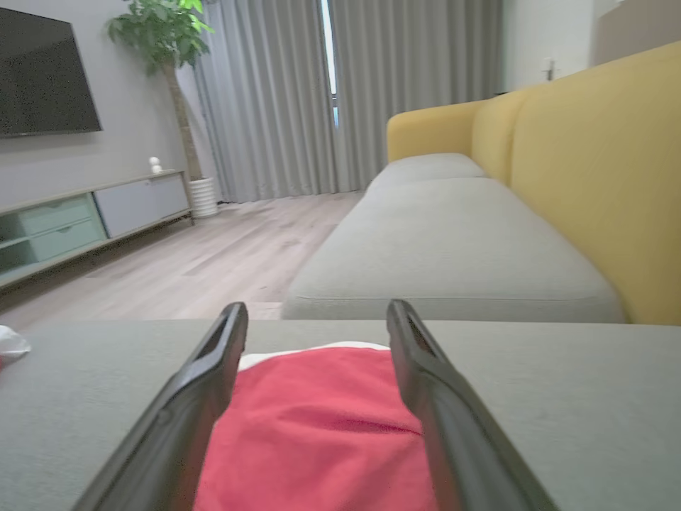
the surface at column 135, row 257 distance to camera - 231 cm
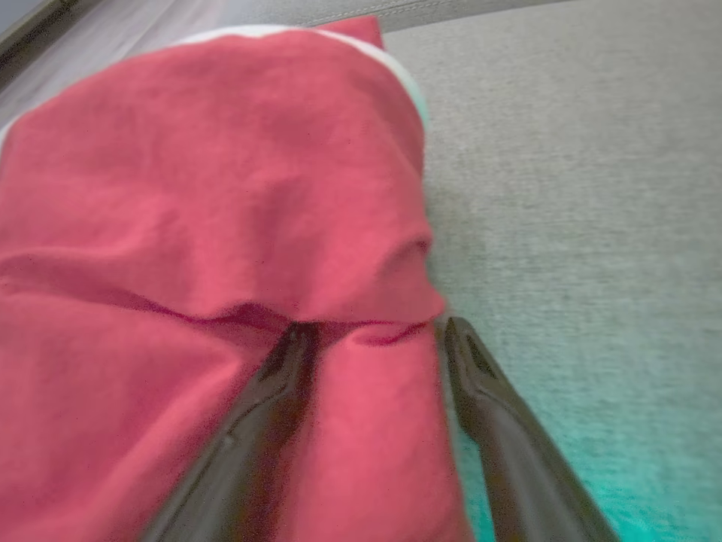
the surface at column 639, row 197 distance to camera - 12 cm
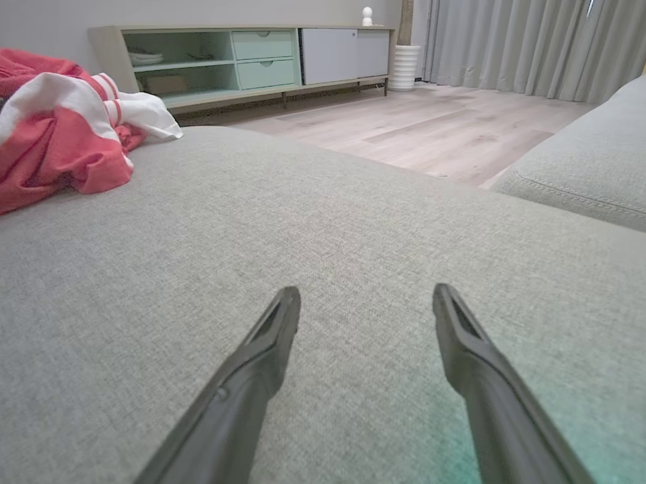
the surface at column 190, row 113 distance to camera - 226 cm
